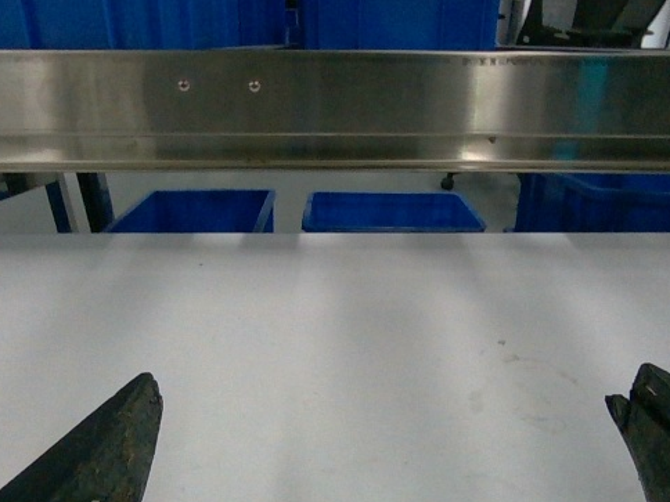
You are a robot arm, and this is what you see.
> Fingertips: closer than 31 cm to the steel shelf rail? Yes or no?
No.
